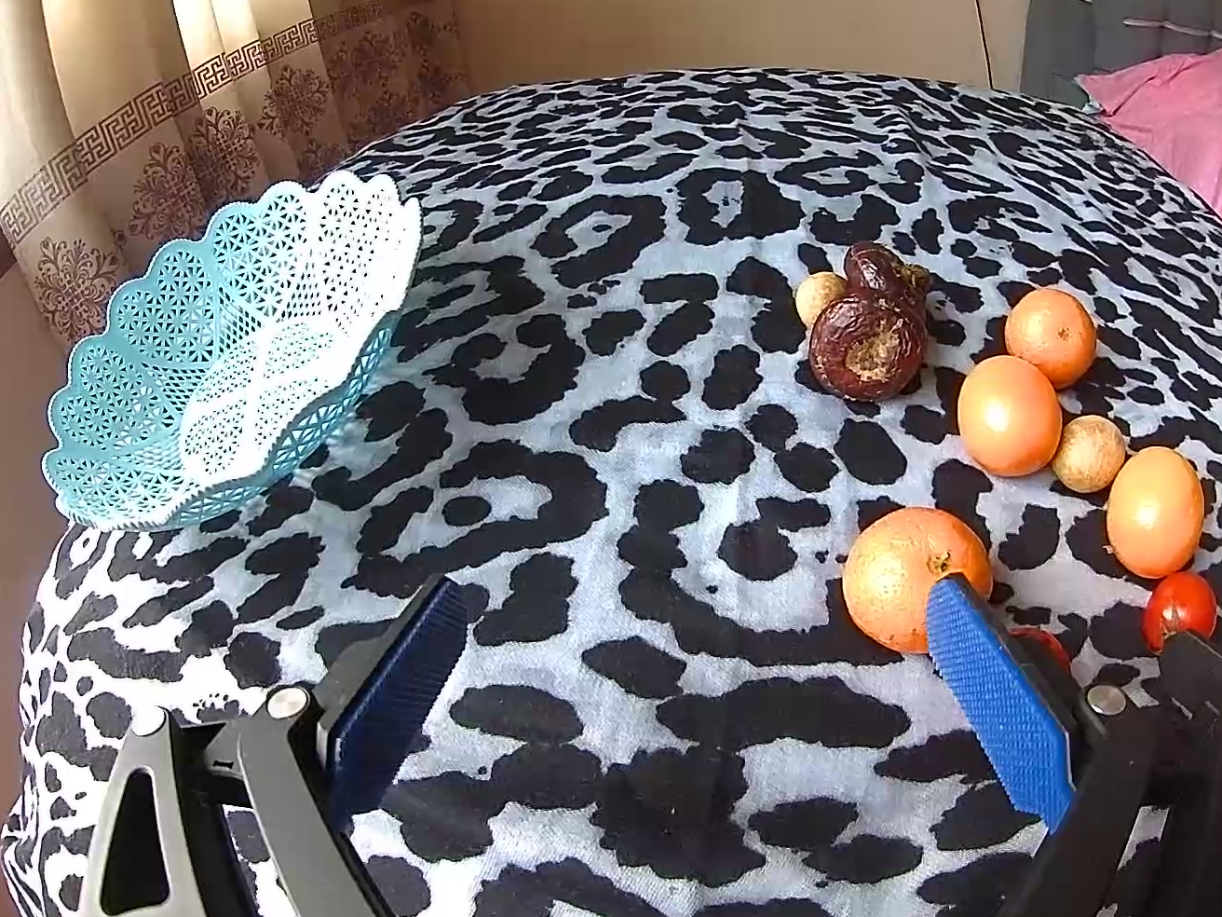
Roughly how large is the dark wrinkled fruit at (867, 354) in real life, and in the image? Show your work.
Actual size ≈ 3.7 cm
Opposite edges: (867, 291), (867, 399)
Size in pixels = 399 - 291 = 108 px
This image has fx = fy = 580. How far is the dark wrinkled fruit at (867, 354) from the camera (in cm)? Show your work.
Distance from the camera = focal length · actual size / size in pixels = 580 · 3.7 / 108 = 19.9 cm
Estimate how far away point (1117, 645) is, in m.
0.129
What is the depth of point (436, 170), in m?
0.353
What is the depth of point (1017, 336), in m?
0.194
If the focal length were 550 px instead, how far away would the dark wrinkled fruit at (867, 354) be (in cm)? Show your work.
Distance from the camera = focal length · actual size / size in pixels = 550 · 3.7 / 108 = 18.8 cm
